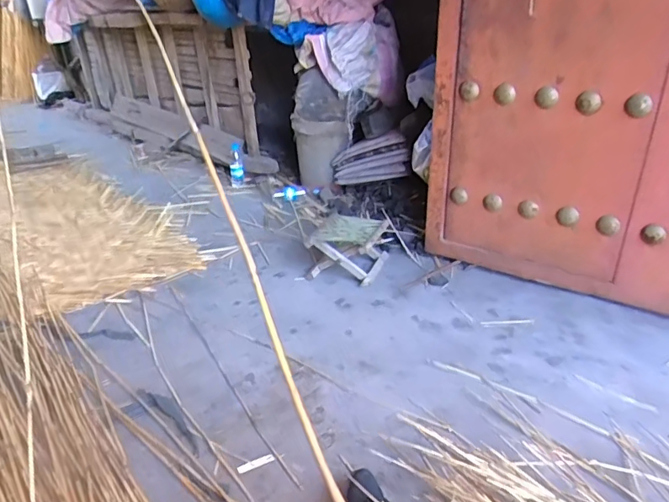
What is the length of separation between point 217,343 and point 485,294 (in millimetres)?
849

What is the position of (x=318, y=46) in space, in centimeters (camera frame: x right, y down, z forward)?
(-6.7, -87.1, 217.4)

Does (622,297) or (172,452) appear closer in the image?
(172,452)

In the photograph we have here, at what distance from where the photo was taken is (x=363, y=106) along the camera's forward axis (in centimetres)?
220.0

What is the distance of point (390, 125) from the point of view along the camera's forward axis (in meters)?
2.260

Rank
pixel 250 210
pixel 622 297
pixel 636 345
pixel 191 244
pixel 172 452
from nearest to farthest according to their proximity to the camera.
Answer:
pixel 172 452 < pixel 636 345 < pixel 622 297 < pixel 191 244 < pixel 250 210

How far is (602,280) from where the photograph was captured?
1.570 meters

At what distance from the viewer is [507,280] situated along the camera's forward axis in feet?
5.565

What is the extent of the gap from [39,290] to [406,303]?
1185mm

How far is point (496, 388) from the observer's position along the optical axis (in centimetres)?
122.2

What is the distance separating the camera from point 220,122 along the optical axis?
2844mm

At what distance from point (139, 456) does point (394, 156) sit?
4.904ft

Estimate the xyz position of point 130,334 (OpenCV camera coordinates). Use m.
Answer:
(-0.604, 0.249, 1.528)

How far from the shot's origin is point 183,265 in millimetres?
1883

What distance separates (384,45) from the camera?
2.207m

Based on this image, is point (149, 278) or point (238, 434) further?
point (149, 278)

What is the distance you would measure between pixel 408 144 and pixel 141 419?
56.38 inches

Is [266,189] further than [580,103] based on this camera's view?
Yes

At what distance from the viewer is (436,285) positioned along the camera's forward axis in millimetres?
1689

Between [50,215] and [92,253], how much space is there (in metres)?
0.515

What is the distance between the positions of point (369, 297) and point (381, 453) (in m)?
0.670

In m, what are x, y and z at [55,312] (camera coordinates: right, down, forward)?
(-0.851, 0.187, 1.580)

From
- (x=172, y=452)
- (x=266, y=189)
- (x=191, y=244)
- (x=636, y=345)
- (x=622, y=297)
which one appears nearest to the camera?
(x=172, y=452)
